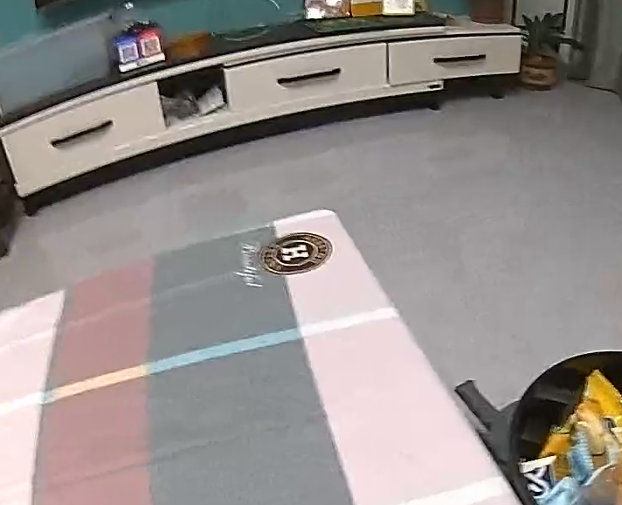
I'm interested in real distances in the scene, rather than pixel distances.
The distance separating the point at column 516, row 266 and the point at column 274, row 156 is roughly 0.99 m.
The picture puts the point at column 452, row 299 at a depth of 1.16 m.
A straight line from the point at column 547, row 100 to the point at column 497, row 264 would be 1.35 m long.
The point at column 274, row 156 sits 1.90 m from the camera.
